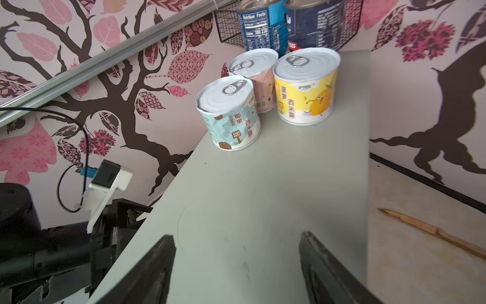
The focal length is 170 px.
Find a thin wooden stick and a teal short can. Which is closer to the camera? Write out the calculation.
Thin wooden stick: at (434, 232), depth ≈ 38.7 cm
Teal short can: at (229, 116), depth ≈ 19.1 cm
Depths: 19.1 < 38.7
Closer: teal short can
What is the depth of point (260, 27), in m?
0.252
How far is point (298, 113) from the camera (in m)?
0.214
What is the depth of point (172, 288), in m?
0.145
